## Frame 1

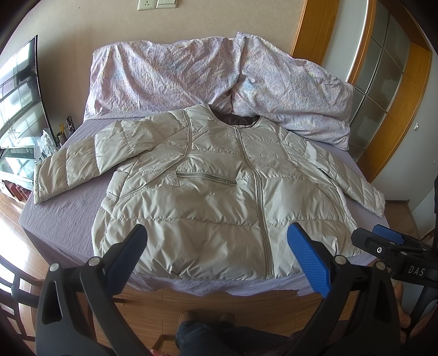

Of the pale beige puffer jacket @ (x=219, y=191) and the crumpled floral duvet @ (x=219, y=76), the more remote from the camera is the crumpled floral duvet.
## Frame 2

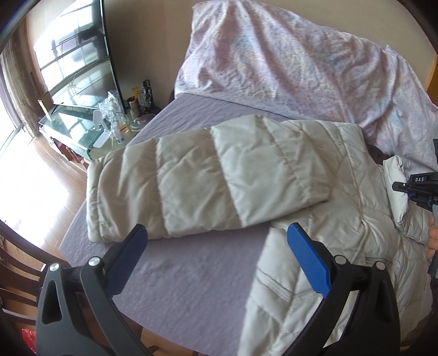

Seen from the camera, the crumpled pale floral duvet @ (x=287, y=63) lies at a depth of 29.8 cm.
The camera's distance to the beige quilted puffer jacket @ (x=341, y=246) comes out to 15.8 cm.
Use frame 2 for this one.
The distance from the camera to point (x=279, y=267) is 16.1 cm.
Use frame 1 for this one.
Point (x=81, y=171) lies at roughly 29.2 cm from the camera.
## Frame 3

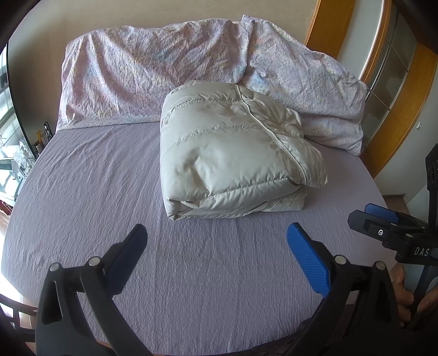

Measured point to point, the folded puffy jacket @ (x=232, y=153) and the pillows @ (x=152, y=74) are 30.9 cm apart.
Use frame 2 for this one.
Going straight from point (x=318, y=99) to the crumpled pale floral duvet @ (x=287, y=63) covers 11.2 cm.
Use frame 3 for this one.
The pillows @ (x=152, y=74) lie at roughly 33.3 cm from the camera.
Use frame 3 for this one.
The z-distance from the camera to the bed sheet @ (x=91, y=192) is 24.5 cm.
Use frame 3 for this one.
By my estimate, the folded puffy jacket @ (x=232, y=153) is 21.7 cm from the camera.
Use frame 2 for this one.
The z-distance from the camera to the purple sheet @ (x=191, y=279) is 17.7 cm.
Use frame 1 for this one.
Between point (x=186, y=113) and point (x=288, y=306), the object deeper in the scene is point (x=288, y=306).
